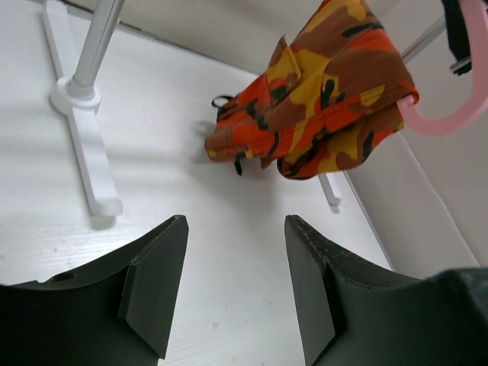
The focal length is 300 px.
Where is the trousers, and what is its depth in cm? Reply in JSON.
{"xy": [319, 91], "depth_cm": 37.8}
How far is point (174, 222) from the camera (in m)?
0.128
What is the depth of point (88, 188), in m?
0.354
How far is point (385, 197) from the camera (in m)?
0.743
